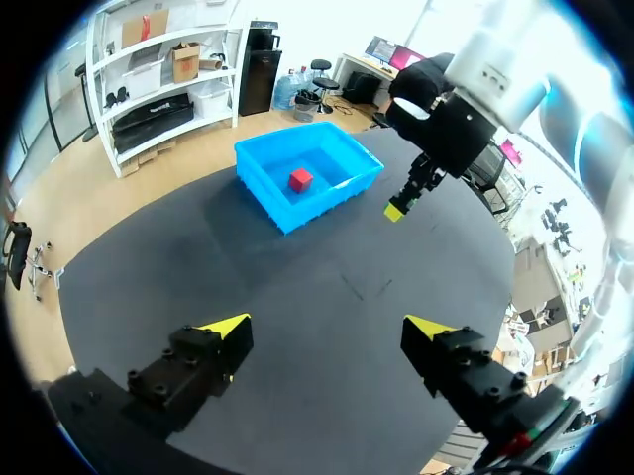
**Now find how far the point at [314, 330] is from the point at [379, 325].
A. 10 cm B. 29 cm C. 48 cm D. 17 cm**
A.

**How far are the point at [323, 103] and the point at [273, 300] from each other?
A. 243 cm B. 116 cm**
A.

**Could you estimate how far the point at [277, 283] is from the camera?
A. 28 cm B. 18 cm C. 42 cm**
A.

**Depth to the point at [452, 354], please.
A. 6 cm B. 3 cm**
A.

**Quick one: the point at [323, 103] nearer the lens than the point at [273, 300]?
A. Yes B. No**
B.

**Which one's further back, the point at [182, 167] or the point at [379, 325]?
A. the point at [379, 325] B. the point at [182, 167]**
B.

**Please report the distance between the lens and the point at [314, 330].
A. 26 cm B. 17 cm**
A.

